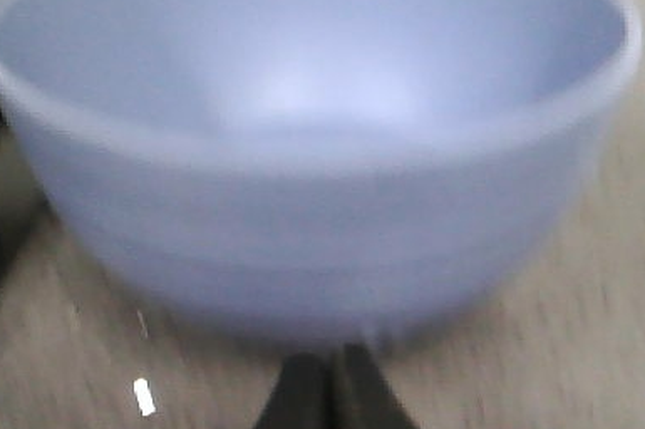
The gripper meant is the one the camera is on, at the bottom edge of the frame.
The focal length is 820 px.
Operator: how far do the fingers have to go forward to get to the lighter-blue bowl seen at (x=312, y=129)
I need it in centimeters.
Robot: Projected onto the approach axis, the distance from the fingertips to the lighter-blue bowl seen at (x=312, y=129) comes to 16.7 centimeters.
Operator: lateral offset of the lighter-blue bowl seen at (x=312, y=129) from the gripper fingers (centimeters)?
Robot: The left/right displacement of the lighter-blue bowl seen at (x=312, y=129) relative to the tool tip is 0.5 centimeters to the left.
